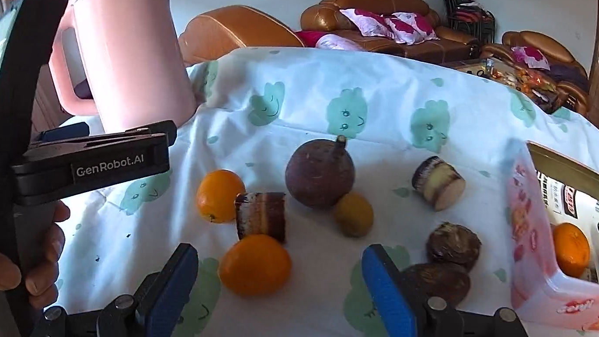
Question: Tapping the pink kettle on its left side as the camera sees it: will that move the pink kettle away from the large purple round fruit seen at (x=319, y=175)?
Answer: no

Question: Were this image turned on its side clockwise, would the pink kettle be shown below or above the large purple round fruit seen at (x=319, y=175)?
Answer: above

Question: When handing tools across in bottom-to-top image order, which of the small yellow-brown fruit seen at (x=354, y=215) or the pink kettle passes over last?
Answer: the pink kettle

